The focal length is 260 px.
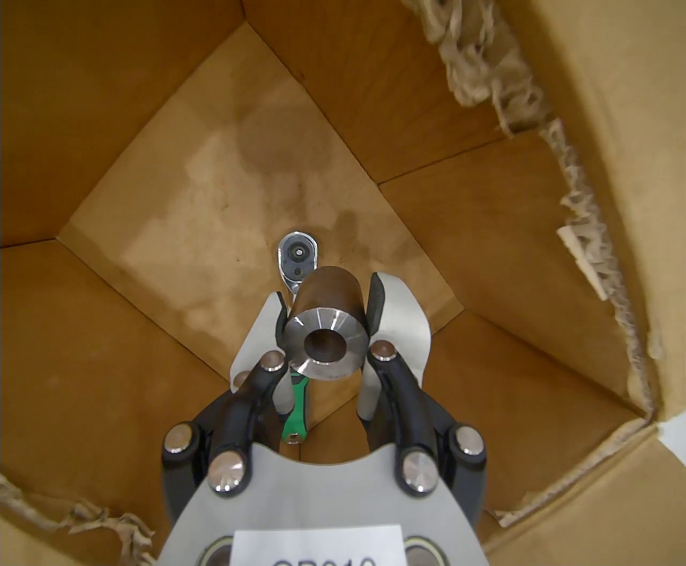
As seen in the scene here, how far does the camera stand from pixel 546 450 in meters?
0.13

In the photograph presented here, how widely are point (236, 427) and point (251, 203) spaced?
17.8cm

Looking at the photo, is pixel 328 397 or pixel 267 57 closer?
pixel 267 57

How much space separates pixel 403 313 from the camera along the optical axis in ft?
0.30

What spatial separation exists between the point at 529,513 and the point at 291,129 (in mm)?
278

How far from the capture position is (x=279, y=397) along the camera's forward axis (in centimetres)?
8.5

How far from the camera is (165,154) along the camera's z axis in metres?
0.19

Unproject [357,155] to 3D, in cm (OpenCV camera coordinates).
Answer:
(1.8, -9.9, 19.4)

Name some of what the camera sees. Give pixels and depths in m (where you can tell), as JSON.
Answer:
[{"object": "ratchet wrench", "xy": [297, 258], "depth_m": 0.204}, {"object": "box", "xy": [483, 214]}, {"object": "metal cylinder", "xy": [327, 322], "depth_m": 0.099}]

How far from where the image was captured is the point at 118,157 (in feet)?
0.60

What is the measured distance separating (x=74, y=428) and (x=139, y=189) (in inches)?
6.49

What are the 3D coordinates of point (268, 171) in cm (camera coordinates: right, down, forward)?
(-5.2, -9.0, 20.2)

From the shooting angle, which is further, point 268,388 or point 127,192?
point 127,192

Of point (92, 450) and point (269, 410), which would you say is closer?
point (269, 410)

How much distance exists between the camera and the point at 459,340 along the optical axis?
0.768 ft

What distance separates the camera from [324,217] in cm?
21.5

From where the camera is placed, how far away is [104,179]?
187 mm

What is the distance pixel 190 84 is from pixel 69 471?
0.825ft
